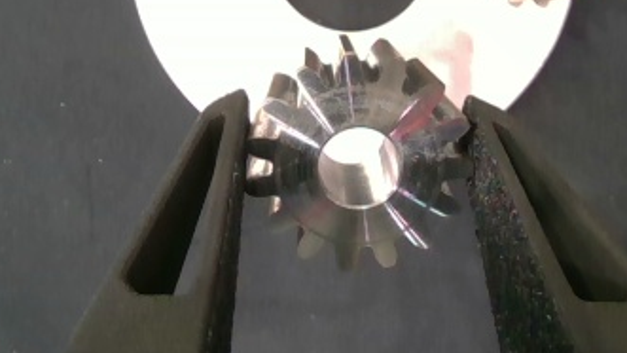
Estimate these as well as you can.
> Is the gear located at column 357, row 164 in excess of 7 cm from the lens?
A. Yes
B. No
A.
